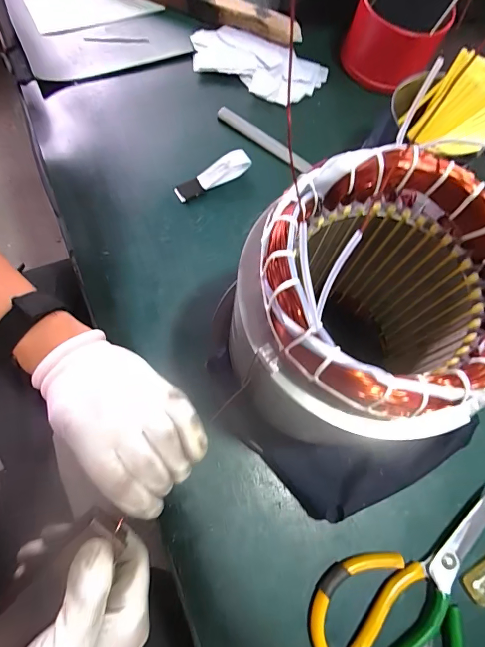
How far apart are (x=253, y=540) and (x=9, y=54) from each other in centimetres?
56.5

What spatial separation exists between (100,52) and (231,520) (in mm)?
527

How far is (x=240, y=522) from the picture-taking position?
29.5cm

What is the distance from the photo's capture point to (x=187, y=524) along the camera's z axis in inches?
11.32

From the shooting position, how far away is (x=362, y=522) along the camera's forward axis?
302 mm

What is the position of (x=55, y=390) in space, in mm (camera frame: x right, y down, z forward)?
(-141, 51, 270)

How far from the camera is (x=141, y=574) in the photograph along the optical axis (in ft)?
0.81

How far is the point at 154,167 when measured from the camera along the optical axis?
15.80 inches

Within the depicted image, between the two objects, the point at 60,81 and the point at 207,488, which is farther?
the point at 60,81

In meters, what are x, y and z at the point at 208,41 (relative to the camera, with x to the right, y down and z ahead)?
(-0.042, -0.333, 0.464)

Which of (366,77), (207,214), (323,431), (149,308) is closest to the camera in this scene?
(323,431)

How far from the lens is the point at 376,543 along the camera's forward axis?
0.973 ft

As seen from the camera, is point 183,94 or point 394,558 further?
point 183,94

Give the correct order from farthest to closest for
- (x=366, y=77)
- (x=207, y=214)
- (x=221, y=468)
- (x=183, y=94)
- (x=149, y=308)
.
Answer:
(x=366, y=77)
(x=183, y=94)
(x=207, y=214)
(x=149, y=308)
(x=221, y=468)

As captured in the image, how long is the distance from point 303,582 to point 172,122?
0.47 metres

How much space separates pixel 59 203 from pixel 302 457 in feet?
1.11

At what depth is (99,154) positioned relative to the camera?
0.40m

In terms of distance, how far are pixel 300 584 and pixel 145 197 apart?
0.38 metres

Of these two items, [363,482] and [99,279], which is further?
[99,279]

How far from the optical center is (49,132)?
0.40 metres

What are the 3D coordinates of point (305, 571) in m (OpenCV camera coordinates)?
(0.050, 0.201, 0.291)

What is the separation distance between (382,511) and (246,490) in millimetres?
113

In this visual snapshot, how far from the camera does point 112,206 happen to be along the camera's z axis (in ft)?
1.26
